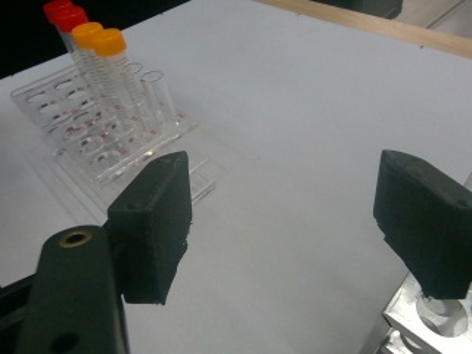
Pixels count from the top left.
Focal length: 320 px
Q1. width of the orange cap at (108, 42) more than 3 cm? (yes/no)
A1. no

Q2. Where the red cap at (68, 16) currently is, that's where the orange cap at (108, 42) should go; what's the move in the camera's left/right, up/down and forward/back directions?
A2. left 3.9 cm; up 2.7 cm; forward 2.1 cm

